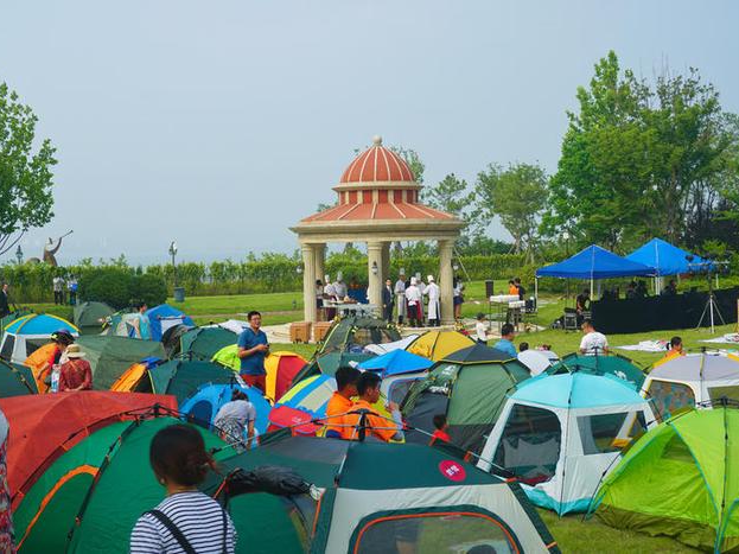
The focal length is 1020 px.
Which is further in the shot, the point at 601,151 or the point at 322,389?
the point at 601,151

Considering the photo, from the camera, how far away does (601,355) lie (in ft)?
50.1

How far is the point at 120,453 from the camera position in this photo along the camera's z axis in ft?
26.9

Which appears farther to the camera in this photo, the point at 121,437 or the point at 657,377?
the point at 657,377

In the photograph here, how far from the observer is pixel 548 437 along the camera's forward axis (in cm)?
1140

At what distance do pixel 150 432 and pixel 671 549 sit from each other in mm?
4953

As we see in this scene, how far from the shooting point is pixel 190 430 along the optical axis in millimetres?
4637

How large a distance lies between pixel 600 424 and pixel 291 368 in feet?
21.8

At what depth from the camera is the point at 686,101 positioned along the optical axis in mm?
47060

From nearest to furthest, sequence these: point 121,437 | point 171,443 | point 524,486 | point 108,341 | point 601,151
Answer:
point 171,443 < point 121,437 < point 524,486 < point 108,341 < point 601,151

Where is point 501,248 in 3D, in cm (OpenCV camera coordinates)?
(923, -200, 7135)

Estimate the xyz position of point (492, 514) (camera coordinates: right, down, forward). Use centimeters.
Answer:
(86, 165, 707)

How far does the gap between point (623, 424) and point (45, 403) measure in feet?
19.7

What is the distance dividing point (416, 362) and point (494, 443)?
3.62m

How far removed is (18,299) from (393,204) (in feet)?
85.2

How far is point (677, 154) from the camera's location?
150ft

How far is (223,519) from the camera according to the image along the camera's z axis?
15.1ft

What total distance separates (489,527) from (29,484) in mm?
4176

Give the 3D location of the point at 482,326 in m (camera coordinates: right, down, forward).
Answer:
(2.53, 1.12, 22.89)

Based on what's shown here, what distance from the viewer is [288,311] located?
1667 inches

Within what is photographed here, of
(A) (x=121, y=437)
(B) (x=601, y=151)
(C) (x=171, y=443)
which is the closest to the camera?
(C) (x=171, y=443)

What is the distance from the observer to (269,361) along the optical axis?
54.4ft

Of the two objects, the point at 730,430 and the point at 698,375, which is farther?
the point at 698,375
